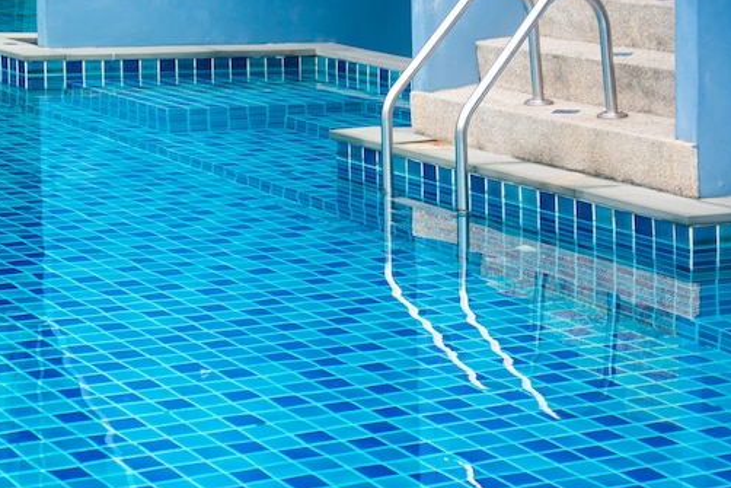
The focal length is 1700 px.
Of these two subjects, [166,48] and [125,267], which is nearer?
[125,267]

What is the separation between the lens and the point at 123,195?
7.36 metres

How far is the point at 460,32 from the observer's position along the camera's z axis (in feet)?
26.2

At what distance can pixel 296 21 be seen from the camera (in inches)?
485

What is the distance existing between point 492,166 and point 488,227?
1.10ft

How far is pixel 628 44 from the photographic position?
7507 millimetres

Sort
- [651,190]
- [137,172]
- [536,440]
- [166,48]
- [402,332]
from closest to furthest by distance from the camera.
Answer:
[536,440] → [402,332] → [651,190] → [137,172] → [166,48]

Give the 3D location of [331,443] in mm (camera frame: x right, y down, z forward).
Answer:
(-83, 482, 4123)

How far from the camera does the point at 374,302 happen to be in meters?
5.53

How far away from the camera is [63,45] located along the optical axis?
38.2 ft

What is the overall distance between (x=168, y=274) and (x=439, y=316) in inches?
42.4

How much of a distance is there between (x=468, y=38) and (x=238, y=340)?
330 centimetres

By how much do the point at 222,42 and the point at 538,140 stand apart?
554 centimetres

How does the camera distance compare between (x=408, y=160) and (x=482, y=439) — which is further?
(x=408, y=160)

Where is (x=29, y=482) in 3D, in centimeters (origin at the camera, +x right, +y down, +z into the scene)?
(-75, 54, 382)

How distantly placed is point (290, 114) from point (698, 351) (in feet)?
17.0

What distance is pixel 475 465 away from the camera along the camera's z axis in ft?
13.0

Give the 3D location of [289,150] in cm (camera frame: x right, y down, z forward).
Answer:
(-38, -47, 851)

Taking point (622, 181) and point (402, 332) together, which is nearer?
point (402, 332)

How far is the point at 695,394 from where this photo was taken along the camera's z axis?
178 inches

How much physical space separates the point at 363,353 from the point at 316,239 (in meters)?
1.60

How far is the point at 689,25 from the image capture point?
6.17 meters

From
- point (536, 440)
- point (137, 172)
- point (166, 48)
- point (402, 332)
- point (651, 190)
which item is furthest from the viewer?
point (166, 48)
